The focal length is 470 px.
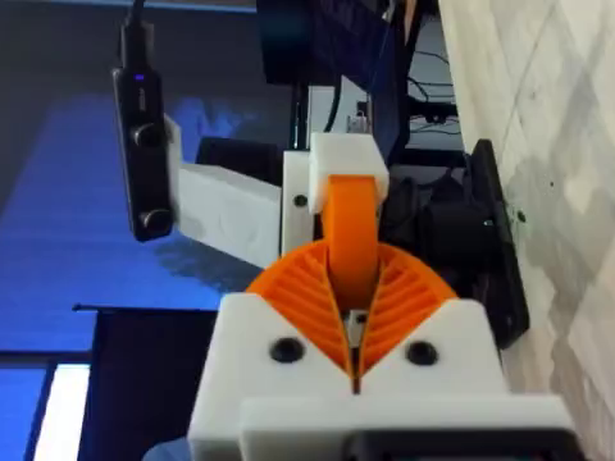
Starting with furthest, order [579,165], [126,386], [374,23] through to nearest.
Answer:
[126,386] > [374,23] > [579,165]

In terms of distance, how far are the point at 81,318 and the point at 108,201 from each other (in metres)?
0.67

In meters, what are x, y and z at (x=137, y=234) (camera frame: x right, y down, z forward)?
(-0.122, 0.003, 0.350)

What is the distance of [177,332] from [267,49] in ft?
3.64

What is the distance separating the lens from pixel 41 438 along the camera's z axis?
225.0 centimetres

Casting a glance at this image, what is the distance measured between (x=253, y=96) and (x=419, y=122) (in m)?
1.84

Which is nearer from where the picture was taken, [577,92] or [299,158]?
[299,158]

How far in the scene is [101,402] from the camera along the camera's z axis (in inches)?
58.30

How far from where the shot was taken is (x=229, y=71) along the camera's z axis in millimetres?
2931

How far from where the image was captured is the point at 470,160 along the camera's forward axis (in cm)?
47.9

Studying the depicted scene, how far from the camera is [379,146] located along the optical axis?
99.8 centimetres

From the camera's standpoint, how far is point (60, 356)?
2.38m

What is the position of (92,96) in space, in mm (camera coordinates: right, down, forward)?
(-1342, -845, 3046)

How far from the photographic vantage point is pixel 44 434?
2259mm

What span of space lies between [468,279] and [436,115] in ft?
2.51

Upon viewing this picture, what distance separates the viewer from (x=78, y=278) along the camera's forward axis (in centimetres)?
254.5

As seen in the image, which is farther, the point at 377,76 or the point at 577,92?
the point at 377,76

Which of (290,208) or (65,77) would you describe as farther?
(65,77)

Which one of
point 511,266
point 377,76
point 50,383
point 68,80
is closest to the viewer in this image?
point 511,266

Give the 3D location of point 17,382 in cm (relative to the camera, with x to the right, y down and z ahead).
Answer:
(-136.3, 71.7, 233.4)

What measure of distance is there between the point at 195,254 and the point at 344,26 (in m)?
1.85

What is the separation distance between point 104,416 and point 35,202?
1705mm

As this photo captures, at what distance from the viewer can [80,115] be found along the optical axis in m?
2.98
